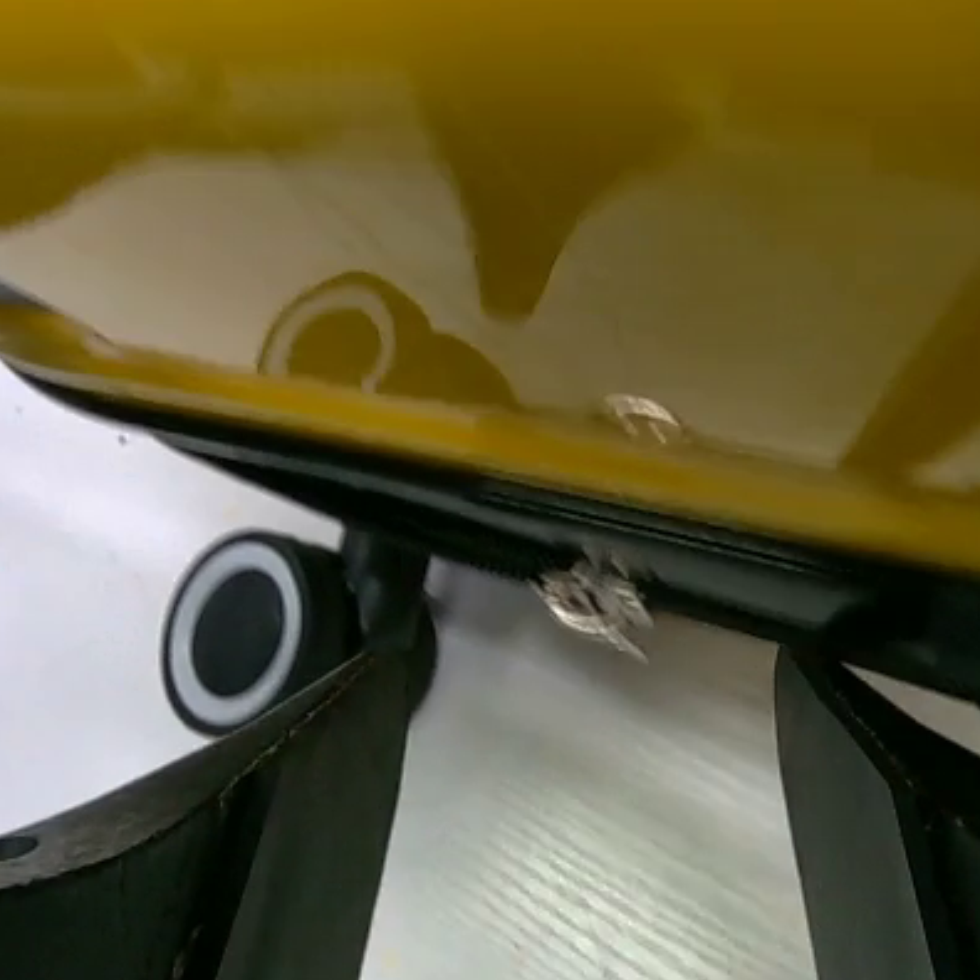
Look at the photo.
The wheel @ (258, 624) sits 0.147 metres from the gripper's fingertips.
